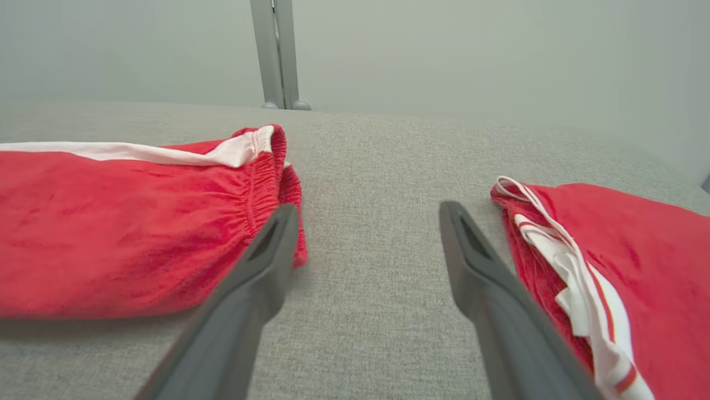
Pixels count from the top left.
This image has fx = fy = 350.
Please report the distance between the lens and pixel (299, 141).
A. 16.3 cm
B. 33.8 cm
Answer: B.
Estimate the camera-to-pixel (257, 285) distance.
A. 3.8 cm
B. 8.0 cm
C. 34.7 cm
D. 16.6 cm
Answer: B.
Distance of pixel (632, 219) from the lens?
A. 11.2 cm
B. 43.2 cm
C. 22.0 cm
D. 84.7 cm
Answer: C.
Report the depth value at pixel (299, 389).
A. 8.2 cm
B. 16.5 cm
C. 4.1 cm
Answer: B.
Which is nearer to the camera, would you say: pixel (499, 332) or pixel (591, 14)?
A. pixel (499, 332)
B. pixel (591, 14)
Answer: A.
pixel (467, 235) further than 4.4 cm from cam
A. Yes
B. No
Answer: A.
